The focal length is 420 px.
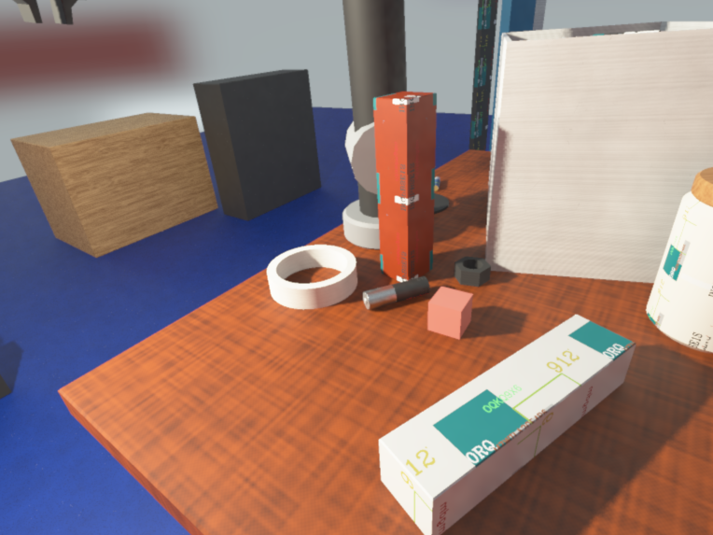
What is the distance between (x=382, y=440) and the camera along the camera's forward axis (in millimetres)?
233

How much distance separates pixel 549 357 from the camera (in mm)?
280

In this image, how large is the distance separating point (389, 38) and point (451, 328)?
293 mm

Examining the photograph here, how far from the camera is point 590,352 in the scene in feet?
0.92

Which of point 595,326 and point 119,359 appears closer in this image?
point 595,326

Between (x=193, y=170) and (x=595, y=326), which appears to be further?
(x=193, y=170)

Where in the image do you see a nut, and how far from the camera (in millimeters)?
[472,274], 425 millimeters

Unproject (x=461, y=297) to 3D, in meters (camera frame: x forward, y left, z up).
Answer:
(0.364, -0.091, -0.026)

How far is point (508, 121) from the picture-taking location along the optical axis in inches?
14.94

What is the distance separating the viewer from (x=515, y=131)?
38.1cm

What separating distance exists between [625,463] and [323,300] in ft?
0.88

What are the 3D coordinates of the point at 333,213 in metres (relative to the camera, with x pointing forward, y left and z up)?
(2.499, 0.137, 0.323)

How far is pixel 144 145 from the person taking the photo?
2234 mm

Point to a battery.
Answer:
(396, 292)

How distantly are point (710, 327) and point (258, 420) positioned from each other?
1.116ft

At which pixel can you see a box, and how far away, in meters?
[405,181], 0.387 meters

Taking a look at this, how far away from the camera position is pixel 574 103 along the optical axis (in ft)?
1.18

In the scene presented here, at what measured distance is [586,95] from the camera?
13.90 inches

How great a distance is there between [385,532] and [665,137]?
37.3cm

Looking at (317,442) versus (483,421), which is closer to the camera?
(483,421)
